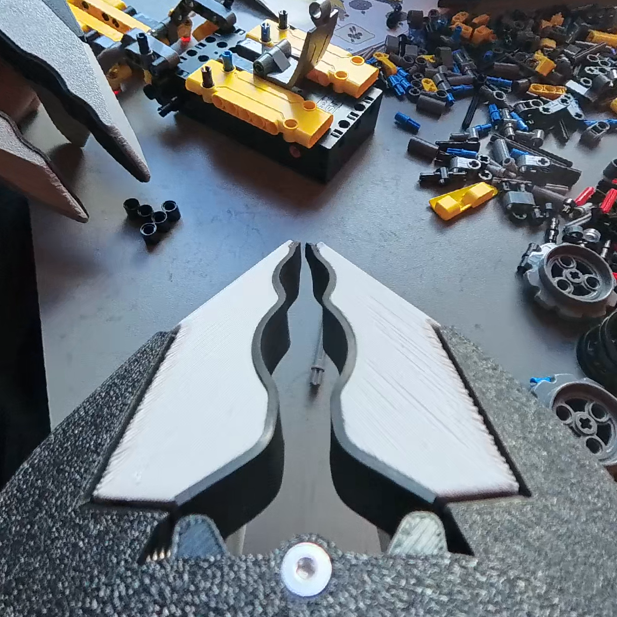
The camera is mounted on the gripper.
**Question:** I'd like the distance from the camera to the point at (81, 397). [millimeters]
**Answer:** ~171 millimeters.

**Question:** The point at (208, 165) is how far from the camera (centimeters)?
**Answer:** ~23.0 centimeters.

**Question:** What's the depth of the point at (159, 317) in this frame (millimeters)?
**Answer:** ~188 millimeters.

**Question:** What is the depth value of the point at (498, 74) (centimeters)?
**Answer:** ~27.2 centimeters.

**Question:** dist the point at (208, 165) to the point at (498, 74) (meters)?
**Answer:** ~0.196 meters.

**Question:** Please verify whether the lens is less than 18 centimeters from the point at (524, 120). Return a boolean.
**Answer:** False

